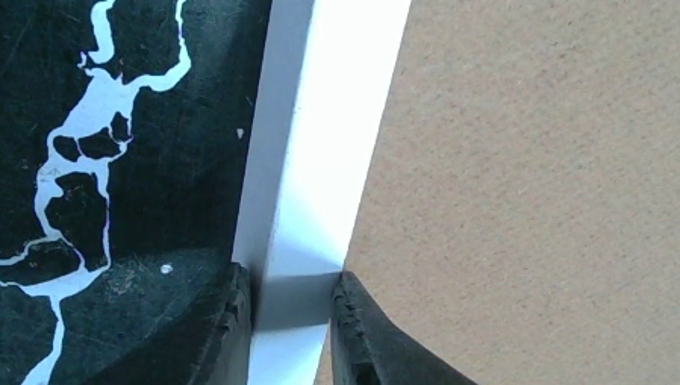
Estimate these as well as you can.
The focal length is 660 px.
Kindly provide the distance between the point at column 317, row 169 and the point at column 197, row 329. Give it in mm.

40 millimetres

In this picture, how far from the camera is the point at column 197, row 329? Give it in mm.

102 millimetres

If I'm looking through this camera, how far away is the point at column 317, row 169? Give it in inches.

5.0 inches

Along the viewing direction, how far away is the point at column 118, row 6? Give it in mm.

125 millimetres

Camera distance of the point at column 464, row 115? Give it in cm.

14.0 centimetres

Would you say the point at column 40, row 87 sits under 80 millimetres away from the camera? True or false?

False

